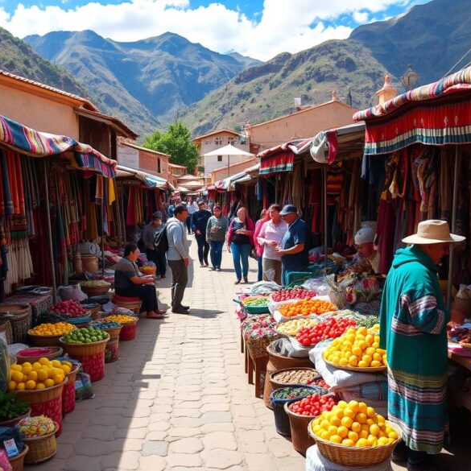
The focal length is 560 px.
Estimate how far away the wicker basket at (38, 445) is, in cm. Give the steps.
Edges: (25, 444), (57, 444)
True size: about 26.2 cm
Apparent size = 57 - 25 = 32 px
Distance from the camera = focal length * true size / apparent size = 560 * 26.2 / 32 = 458.5 cm
